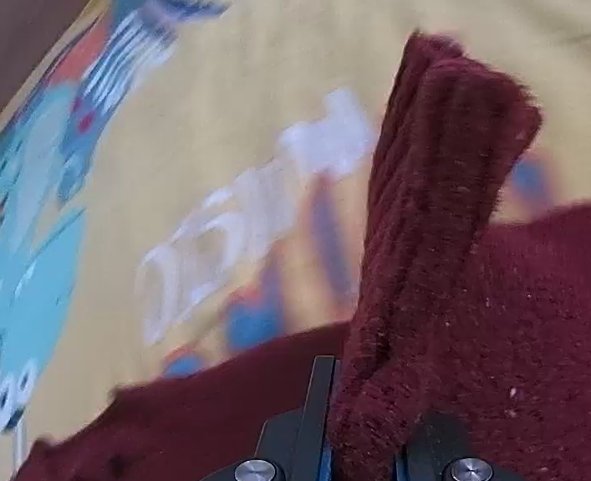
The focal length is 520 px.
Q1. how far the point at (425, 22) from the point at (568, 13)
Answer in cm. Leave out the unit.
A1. 13.9

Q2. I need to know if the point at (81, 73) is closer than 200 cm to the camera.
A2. Yes

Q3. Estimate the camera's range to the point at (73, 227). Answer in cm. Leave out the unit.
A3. 74.5

